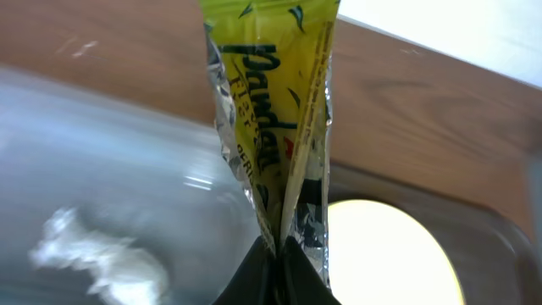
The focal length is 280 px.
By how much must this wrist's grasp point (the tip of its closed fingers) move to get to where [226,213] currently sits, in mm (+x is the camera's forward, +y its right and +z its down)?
(160, -42, 23)

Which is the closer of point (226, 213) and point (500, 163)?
point (226, 213)

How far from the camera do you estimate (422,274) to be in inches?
10.61

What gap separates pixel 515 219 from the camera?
330 mm

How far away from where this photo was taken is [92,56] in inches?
11.02

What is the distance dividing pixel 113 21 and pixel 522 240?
0.52 metres

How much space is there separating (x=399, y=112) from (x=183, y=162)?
264 mm

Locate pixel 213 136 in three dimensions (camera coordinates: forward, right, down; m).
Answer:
(0.278, -0.060, -0.017)

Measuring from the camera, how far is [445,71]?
15.23 inches

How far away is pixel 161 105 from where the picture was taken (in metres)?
0.28

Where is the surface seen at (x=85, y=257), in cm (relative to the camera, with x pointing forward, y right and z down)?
(20.6, -14.1, 7.9)

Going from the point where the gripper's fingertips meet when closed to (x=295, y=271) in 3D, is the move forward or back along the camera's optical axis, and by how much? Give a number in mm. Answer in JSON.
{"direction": "back", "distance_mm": 28}

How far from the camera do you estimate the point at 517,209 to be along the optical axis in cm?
33.6

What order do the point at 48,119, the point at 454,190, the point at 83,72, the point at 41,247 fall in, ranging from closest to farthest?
the point at 41,247 → the point at 48,119 → the point at 83,72 → the point at 454,190

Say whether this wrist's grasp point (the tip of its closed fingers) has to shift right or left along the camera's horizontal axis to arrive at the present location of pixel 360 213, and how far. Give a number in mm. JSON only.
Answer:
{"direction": "right", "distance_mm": 88}

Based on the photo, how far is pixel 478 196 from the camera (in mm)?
329

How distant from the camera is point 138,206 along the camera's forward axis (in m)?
0.24

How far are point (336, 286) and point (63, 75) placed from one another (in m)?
0.33

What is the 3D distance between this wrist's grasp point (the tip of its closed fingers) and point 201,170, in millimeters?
181

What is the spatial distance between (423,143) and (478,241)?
4.90 inches

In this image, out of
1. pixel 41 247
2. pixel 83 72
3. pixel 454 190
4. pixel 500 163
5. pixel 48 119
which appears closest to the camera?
pixel 41 247

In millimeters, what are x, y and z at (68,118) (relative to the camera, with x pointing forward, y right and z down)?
(254, -191, -33)

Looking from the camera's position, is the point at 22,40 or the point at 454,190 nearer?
the point at 22,40

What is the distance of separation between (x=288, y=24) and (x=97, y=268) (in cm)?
21.8

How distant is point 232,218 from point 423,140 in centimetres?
25.0

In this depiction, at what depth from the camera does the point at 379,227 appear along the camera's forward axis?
278 millimetres

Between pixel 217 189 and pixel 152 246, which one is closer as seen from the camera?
pixel 152 246
